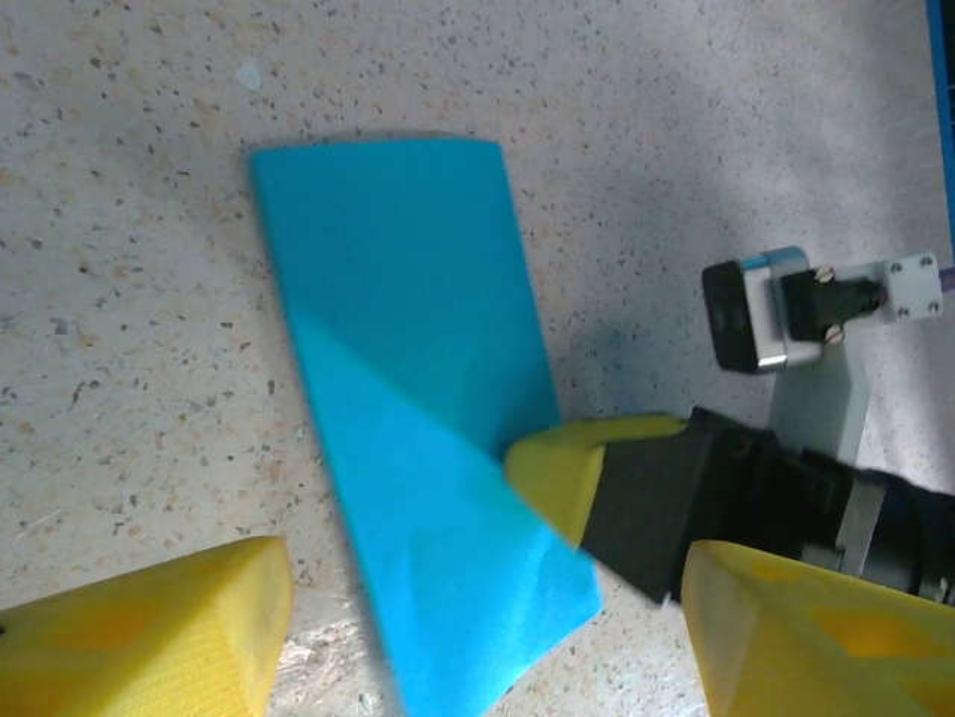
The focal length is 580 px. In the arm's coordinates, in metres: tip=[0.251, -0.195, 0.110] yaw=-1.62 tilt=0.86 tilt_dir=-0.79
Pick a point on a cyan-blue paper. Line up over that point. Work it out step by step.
Cyan-blue paper: at (393, 235)
Going straight down, the gripper lands at: (281, 504)
Gap right in the picture ≈ 0.033 m
Gap up in the picture ≈ 0.088 m
Picture right, in the arm's axes = (cos(yaw), sin(yaw)) = (cos(-1.62), sin(-1.62)) = (-0.049, -0.999)
Picture up, in the arm's axes = (-sin(yaw), cos(yaw)) = (0.999, -0.049)
Move = gap right * picture right + gap up * picture up = 0.033 * (-0.049, -0.999) + 0.088 * (0.999, -0.049) = (0.086, -0.037) m
Target = tip + move = (0.251, -0.195) + (0.086, -0.037) = (0.337, -0.232) m
Distance to move = sqrt(0.086^2 + (-0.037)^2) = 0.094 m
Lined up before moving (within 0.02 m)? 0.094 >= 0.02, so no
